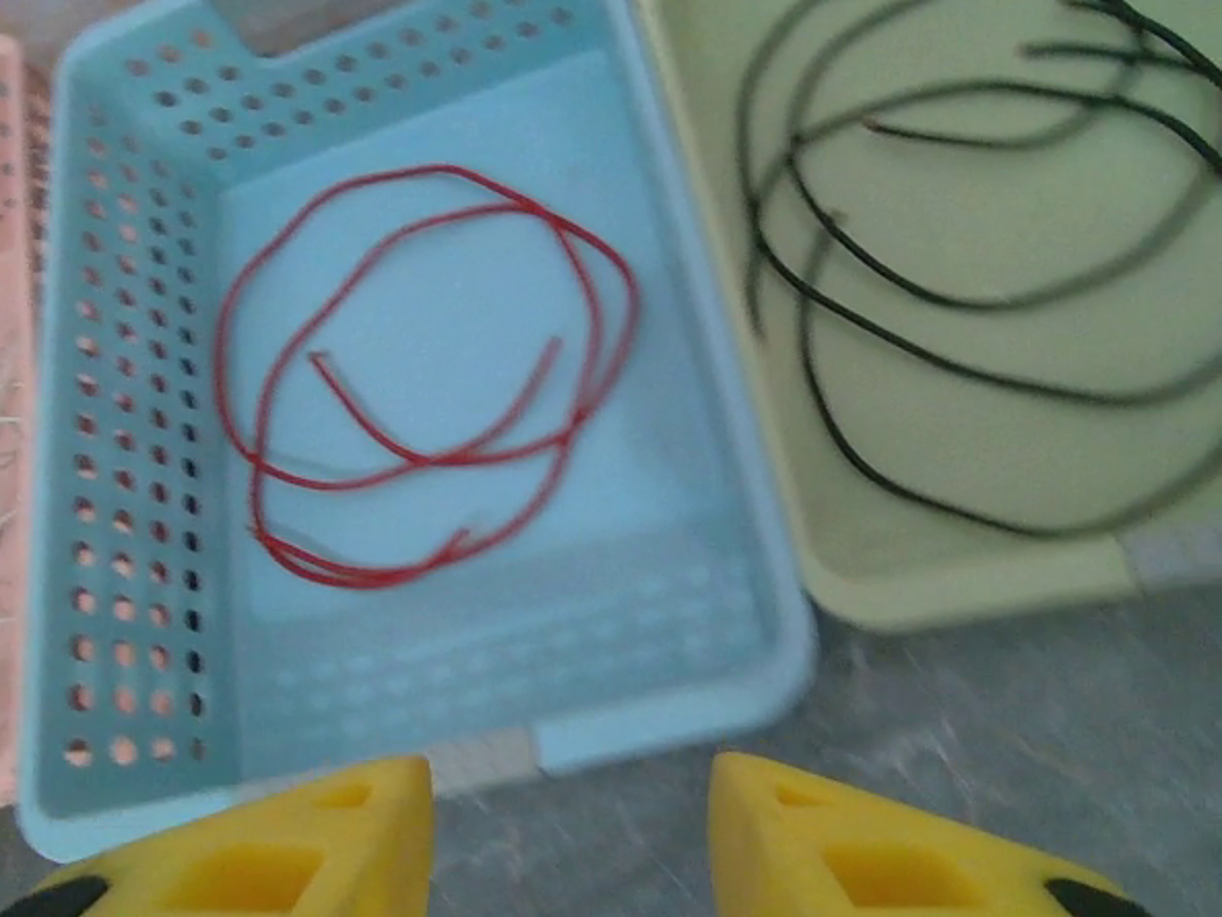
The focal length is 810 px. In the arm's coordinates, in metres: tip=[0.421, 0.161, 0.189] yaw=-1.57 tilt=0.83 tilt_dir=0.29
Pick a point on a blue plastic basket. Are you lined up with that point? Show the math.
Blue plastic basket: pixel (201, 676)
Where the gripper would land if lowered straight down: (732, 775)
Gap right in the image ≈ -0.178 m
Gap up in the image ≈ 0.032 m
Image right, in the arm's axes = (cos(yaw), sin(yaw)) = (cos(-1.57), sin(-1.57)) = (0.001, -1.000)
Image up, in the arm's axes = (-sin(yaw), cos(yaw)) = (1.000, 0.001)
Move = gap right × image right + gap up × image up = -0.178 × (0.001, -1.000) + 0.032 × (1.000, 0.001) = (0.032, 0.178) m
New position = tip + move = (0.421, 0.161) + (0.032, 0.178) = (0.453, 0.339) m
Length of the move = √(0.032² + 0.178²) = 0.181 m
Lined up (within 0.02 m)? 0.181 ≥ 0.02, so no
